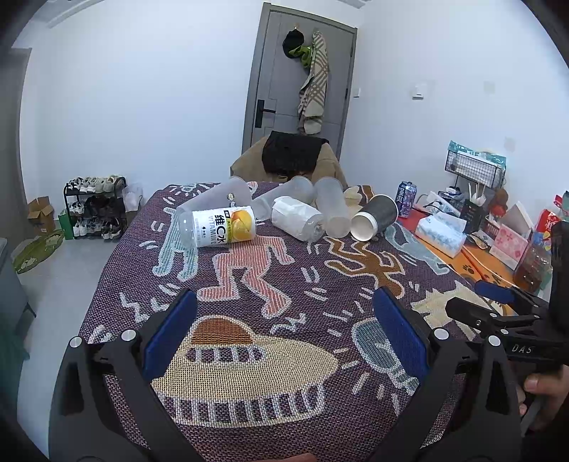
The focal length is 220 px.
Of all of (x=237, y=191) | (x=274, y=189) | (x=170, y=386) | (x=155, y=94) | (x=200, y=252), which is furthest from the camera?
(x=155, y=94)

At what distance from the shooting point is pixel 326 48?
4.628 ft

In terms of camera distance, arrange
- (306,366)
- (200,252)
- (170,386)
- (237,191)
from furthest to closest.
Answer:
1. (237,191)
2. (200,252)
3. (306,366)
4. (170,386)

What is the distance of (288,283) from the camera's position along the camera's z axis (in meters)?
0.318

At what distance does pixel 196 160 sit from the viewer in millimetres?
1645

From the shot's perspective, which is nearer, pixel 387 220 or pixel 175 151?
pixel 387 220

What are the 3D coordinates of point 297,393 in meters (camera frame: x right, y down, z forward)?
(0.013, 0.161, 0.167)

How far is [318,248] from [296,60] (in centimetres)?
176.6

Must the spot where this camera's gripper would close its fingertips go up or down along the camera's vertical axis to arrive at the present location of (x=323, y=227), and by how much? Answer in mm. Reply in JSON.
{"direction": "up", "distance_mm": 35}

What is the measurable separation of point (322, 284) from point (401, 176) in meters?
1.230

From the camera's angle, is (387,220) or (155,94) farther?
(155,94)

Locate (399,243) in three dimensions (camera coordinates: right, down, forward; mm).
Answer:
(278, 37, 479)

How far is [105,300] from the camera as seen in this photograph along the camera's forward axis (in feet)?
0.654

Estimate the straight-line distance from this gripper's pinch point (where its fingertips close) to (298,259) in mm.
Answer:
248

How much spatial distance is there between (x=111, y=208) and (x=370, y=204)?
188.1 centimetres

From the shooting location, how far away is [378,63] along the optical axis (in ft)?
4.043

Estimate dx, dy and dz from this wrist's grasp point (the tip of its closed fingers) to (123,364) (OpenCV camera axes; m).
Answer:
(-0.054, 0.011, -0.083)

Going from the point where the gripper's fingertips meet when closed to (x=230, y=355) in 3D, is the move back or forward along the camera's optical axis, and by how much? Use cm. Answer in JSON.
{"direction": "forward", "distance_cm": 6.5}

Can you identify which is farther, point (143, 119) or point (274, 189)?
point (143, 119)

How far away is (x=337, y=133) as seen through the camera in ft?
6.054

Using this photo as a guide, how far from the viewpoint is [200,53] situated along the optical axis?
1.220 meters

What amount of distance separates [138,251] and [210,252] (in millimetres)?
128

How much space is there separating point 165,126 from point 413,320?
1.895 meters

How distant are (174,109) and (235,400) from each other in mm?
1852

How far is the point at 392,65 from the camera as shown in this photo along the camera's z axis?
3.624 ft

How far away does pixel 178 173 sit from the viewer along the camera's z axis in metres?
1.649

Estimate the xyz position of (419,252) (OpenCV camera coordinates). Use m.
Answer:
(0.323, 0.059, 0.448)
